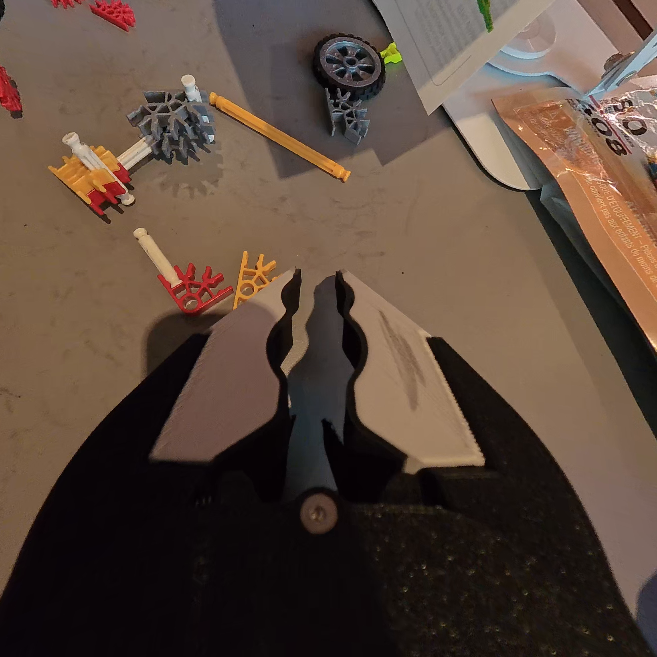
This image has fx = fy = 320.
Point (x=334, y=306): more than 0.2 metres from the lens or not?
no
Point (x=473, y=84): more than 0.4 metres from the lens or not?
no
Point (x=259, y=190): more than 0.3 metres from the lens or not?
no
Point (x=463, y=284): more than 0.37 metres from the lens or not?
no
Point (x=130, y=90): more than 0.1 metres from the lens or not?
yes
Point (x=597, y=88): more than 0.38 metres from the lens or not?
no
